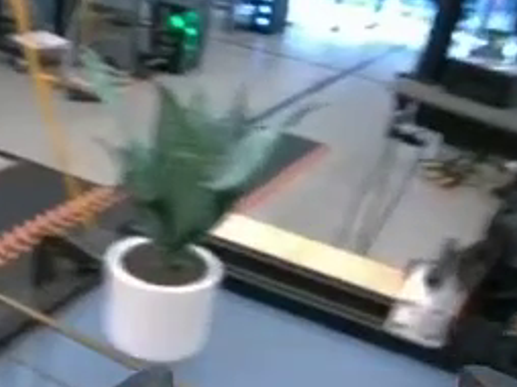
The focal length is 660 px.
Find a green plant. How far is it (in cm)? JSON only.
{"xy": [196, 166], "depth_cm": 47.5}
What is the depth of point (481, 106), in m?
0.971
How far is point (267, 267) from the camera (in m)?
0.710
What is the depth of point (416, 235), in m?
3.086
